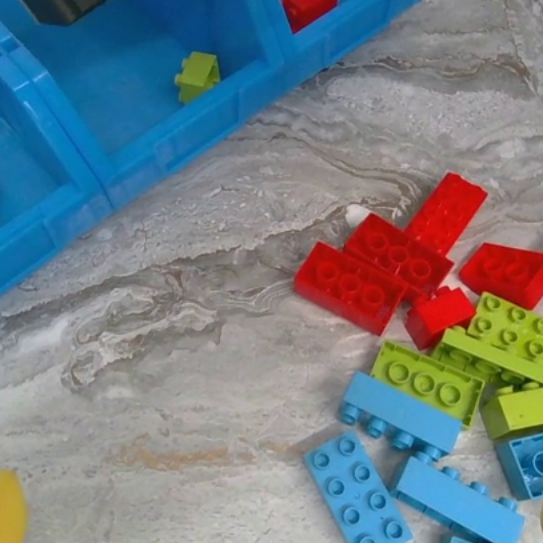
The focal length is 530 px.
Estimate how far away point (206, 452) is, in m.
0.31
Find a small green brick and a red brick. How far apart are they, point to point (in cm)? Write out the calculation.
Small green brick: at (196, 76), depth ≈ 38.1 cm
Red brick: at (308, 3), depth ≈ 41.2 cm
Difference across the image ≈ 11.1 cm
Depth difference = 41.2 - 38.1 = 3.1 cm
Distance = √(difference across the image² + depth difference²) = √(11.1² + 3.1²) = 11.5 cm
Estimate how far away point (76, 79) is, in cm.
42.5
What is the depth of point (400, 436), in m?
0.28
